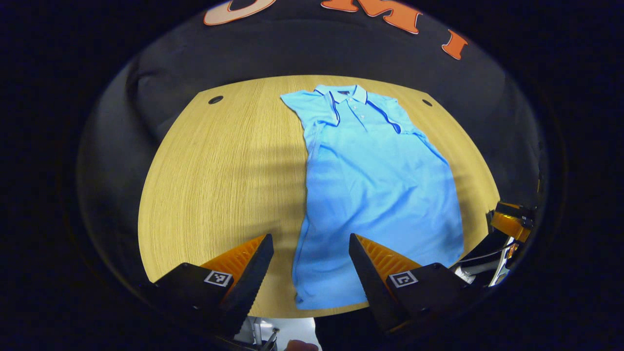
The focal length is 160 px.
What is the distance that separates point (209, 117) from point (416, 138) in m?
0.592

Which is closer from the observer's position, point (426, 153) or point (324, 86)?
point (426, 153)

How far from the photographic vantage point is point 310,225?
0.217m

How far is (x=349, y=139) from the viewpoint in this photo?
12.36 inches

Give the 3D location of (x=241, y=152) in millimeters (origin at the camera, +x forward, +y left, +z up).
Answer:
(289, 142, 59)

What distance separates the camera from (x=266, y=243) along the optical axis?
13.0 cm

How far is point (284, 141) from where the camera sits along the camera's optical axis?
1.013 ft

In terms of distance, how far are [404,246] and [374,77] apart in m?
0.749

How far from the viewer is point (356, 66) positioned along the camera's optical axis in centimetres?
48.0

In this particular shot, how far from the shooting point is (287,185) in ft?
0.842

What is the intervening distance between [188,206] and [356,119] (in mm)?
434

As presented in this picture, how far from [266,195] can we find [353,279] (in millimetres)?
202

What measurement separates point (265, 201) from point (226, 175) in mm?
99

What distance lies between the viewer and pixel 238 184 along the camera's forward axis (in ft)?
0.826

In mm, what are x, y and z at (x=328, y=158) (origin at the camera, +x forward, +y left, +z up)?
(283, -31, 41)

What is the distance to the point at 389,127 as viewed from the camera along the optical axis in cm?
35.0

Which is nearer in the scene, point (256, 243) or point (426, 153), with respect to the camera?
point (256, 243)

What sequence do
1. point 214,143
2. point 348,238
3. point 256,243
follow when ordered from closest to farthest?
point 256,243 < point 348,238 < point 214,143

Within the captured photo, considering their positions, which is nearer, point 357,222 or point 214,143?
point 357,222

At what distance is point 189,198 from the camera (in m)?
0.227

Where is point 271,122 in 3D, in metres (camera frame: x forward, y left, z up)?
(0.342, 0.095, 0.151)

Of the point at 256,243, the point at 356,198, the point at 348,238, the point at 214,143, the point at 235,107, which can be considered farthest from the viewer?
the point at 235,107

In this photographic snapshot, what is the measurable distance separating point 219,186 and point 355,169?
9.81 inches
